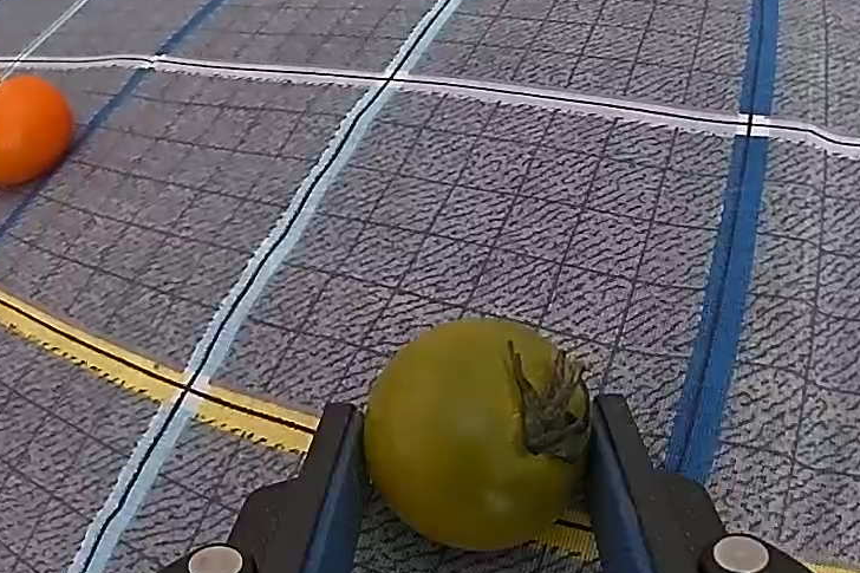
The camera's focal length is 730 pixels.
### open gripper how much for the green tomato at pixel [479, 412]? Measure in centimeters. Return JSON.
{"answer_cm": 3.4}

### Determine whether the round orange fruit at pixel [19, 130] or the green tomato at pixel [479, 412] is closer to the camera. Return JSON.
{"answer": "green tomato"}

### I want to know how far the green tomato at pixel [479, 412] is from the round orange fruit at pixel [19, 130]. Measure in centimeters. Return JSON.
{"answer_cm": 18.8}

